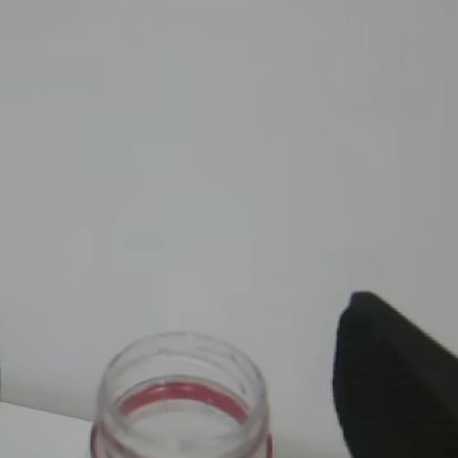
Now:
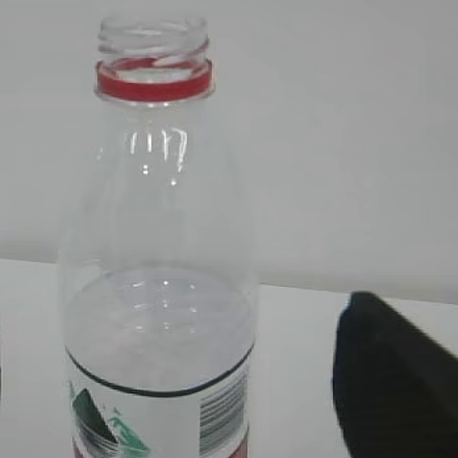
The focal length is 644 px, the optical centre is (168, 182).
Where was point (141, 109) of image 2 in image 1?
out of view
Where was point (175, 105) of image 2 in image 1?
out of view
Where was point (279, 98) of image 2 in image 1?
[330, 254]
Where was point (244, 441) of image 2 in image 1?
out of view
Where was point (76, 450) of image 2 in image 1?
out of view
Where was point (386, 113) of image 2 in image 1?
out of view
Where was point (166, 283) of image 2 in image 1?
out of view
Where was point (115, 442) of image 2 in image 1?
out of view
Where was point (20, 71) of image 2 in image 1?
[29, 197]
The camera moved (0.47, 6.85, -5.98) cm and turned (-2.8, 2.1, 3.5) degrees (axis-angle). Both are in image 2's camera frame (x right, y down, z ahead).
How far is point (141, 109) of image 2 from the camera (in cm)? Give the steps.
Same point in image 1: out of view, so can't triangulate
Depth ≈ 16.2 cm
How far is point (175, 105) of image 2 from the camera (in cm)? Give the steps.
Same point in image 1: out of view, so can't triangulate
Depth ≈ 16.2 cm
